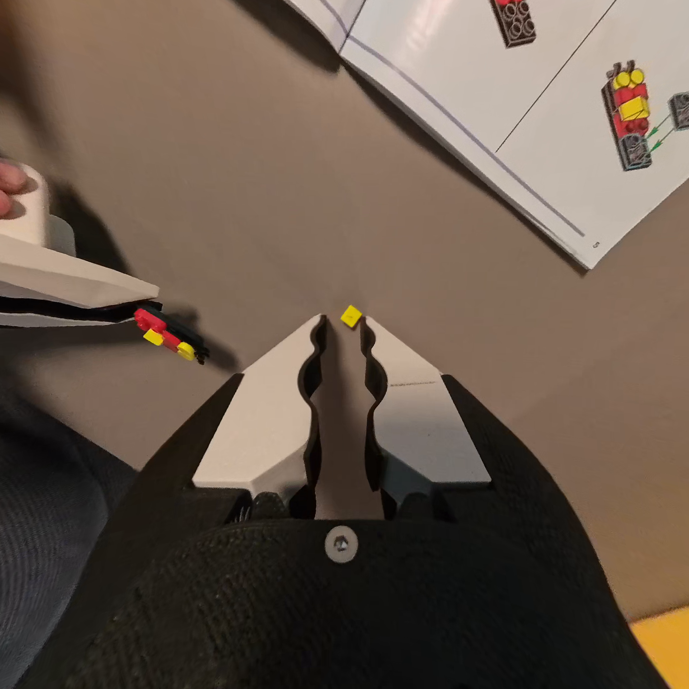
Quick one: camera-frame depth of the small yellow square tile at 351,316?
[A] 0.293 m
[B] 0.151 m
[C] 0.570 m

B

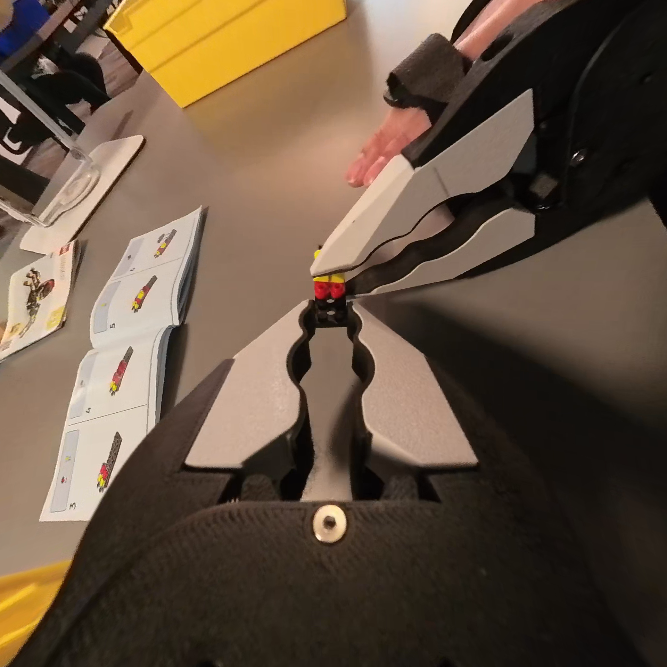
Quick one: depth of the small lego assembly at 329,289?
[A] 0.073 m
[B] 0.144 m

B

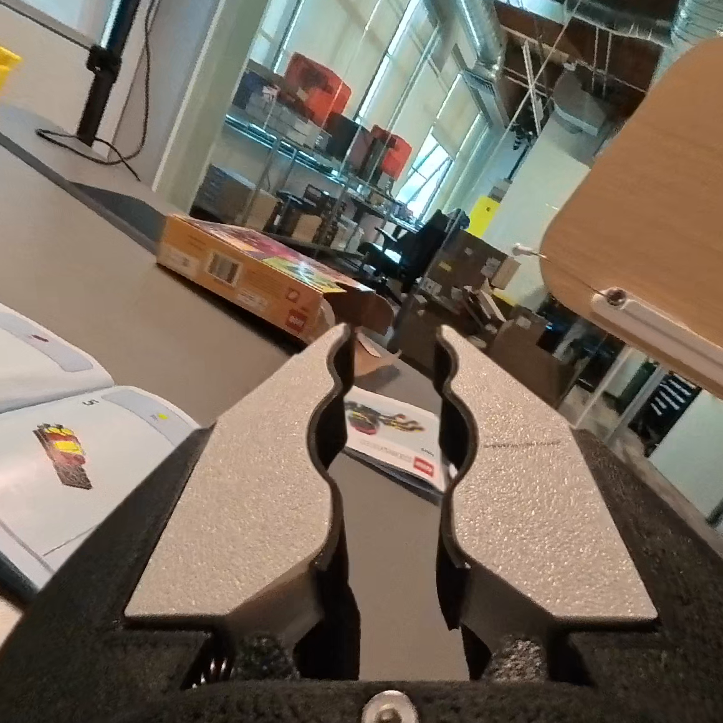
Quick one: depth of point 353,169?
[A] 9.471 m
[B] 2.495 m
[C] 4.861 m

C

